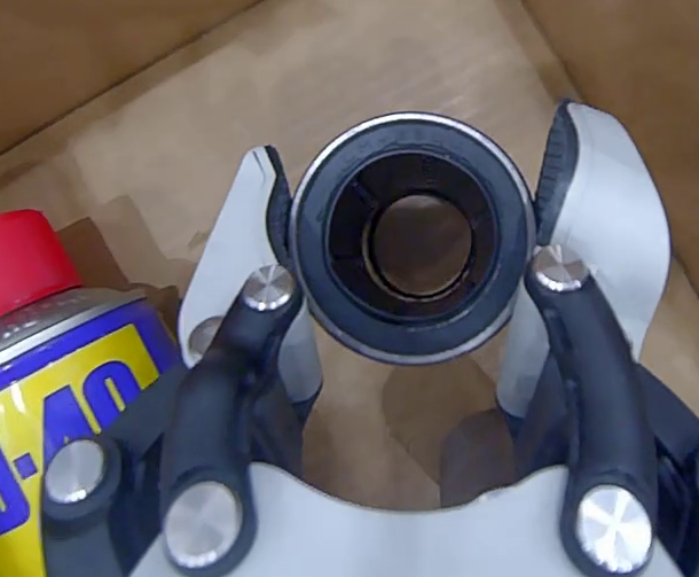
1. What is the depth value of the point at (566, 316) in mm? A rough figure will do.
80 mm
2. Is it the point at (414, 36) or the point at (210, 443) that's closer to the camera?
the point at (210, 443)
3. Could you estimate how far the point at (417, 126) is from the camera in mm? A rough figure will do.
109 mm
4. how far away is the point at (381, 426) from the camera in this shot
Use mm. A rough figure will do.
205 mm
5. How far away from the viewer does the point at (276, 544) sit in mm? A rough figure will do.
68 mm
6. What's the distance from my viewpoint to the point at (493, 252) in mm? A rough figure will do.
111 mm
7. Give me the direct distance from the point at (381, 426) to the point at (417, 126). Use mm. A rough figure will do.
124 mm
